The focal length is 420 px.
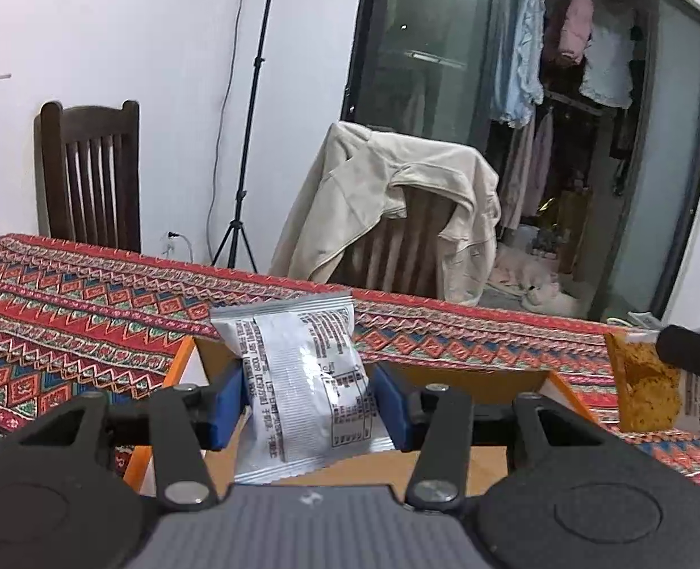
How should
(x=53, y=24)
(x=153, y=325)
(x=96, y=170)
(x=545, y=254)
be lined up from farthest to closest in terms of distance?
(x=545, y=254) > (x=96, y=170) > (x=53, y=24) > (x=153, y=325)

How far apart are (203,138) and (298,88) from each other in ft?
1.508

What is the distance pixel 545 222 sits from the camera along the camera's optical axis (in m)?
3.620

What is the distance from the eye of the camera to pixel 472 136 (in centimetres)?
184.9

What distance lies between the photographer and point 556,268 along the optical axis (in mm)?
3555

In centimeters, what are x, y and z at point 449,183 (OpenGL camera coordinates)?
(26.9, 26.7, -109.3)

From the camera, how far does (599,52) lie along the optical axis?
2.234 metres

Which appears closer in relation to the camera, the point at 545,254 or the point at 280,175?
the point at 280,175

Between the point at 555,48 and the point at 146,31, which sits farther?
the point at 555,48

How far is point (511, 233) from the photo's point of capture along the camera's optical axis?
136.28 inches

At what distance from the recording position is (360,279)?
4.004 ft

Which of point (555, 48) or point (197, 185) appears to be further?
point (555, 48)

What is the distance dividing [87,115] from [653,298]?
9.965 feet

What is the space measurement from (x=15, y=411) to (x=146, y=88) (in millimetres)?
1019

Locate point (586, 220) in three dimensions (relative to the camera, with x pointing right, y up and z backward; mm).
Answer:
(2191, 561, -3441)

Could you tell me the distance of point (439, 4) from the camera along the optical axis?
1658 mm

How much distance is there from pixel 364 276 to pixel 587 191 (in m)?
3.199

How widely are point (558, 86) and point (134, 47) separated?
112.17 inches

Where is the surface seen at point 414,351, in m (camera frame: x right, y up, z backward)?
(0.077, -0.079, -0.496)

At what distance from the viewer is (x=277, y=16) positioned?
1.459 meters

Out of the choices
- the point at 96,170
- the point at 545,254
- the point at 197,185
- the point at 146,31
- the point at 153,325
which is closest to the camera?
the point at 153,325

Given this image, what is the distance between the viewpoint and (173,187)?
1.317 metres

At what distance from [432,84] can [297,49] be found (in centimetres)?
67.6
